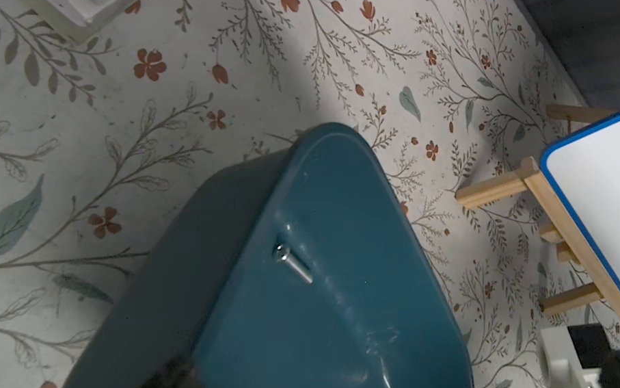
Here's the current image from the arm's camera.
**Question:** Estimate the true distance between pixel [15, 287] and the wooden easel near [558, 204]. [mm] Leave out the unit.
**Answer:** 343

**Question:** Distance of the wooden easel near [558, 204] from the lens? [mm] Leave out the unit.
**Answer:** 349

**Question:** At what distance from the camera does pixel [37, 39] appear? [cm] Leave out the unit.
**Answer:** 23.3

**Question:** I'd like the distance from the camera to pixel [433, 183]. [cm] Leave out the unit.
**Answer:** 38.9

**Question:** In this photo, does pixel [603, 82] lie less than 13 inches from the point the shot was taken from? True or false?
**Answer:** False

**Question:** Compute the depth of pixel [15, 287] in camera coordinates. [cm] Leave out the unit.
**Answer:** 23.2

